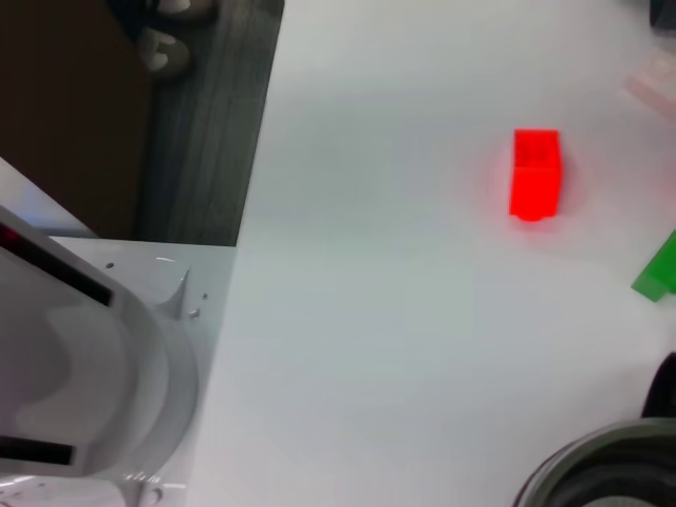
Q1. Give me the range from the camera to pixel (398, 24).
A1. 27cm

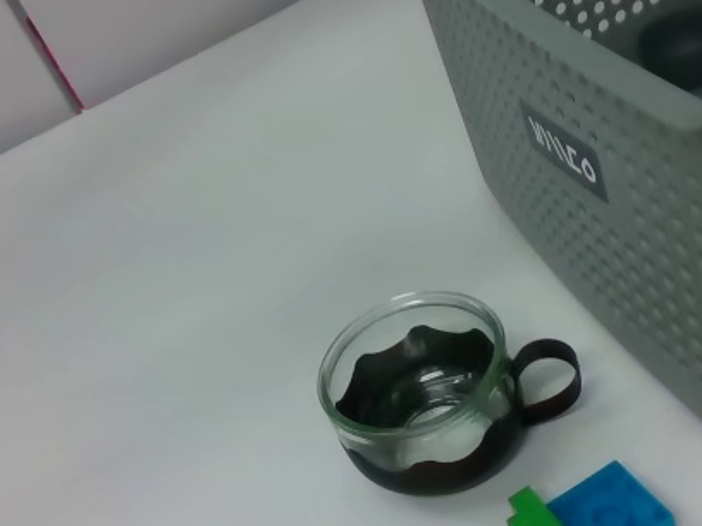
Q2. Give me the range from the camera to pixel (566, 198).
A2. 38cm

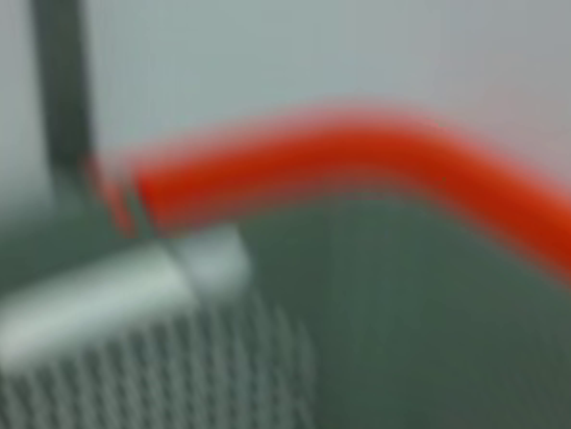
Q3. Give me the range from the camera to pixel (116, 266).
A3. 42cm

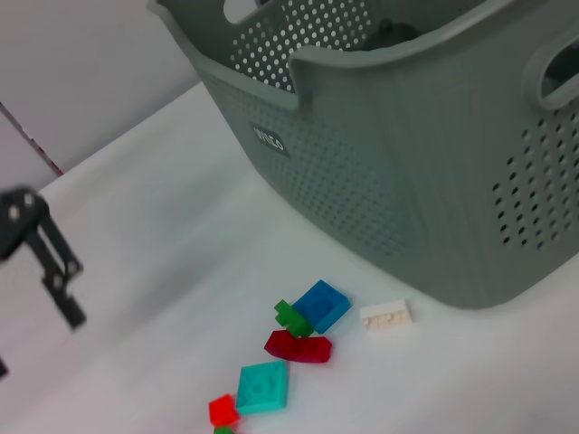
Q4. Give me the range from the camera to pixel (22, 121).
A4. 74cm

